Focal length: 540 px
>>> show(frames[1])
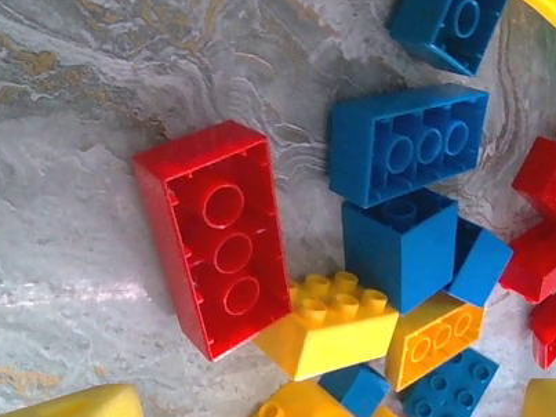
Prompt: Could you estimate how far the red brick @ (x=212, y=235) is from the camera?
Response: 15.3 cm

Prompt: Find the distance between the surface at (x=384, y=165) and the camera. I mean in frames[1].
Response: 18.2 cm

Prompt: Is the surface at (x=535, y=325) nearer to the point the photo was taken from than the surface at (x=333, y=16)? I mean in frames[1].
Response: no

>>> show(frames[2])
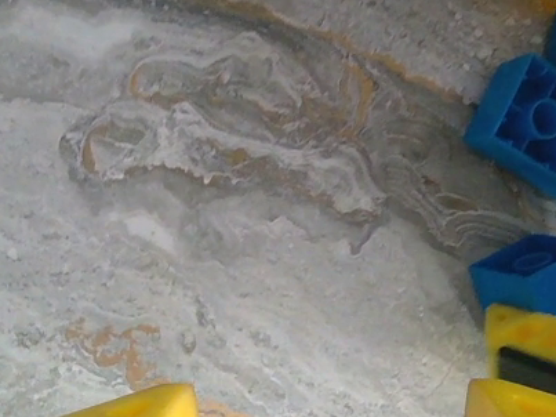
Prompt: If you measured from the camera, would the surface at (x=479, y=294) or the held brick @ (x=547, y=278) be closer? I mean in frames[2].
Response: the held brick @ (x=547, y=278)

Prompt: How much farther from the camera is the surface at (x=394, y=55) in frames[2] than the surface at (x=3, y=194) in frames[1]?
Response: 5.1 cm

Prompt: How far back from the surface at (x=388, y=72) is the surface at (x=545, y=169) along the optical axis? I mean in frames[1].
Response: 7.8 cm

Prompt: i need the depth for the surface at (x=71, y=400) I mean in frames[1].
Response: 8.6 cm

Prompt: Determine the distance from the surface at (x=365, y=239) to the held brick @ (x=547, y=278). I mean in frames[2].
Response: 6.1 cm

